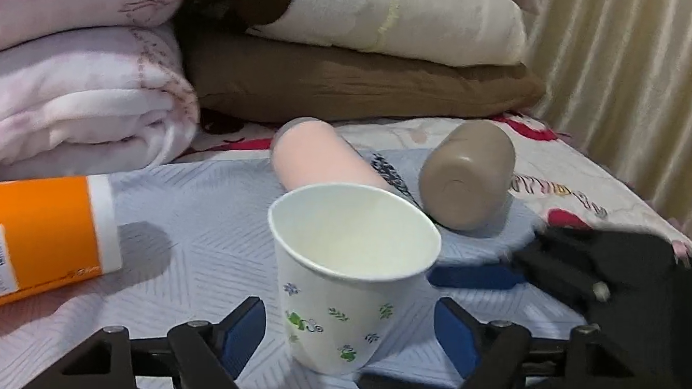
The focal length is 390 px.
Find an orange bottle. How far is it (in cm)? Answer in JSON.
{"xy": [14, 242], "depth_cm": 14.3}
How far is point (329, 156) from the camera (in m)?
0.270
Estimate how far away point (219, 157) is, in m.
0.364
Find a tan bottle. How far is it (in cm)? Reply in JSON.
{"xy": [465, 174], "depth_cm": 29.1}
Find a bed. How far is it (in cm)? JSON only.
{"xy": [196, 216], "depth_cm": 27.5}
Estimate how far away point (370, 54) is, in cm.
50.5
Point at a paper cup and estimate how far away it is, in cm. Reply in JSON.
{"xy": [346, 278], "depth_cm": 13.8}
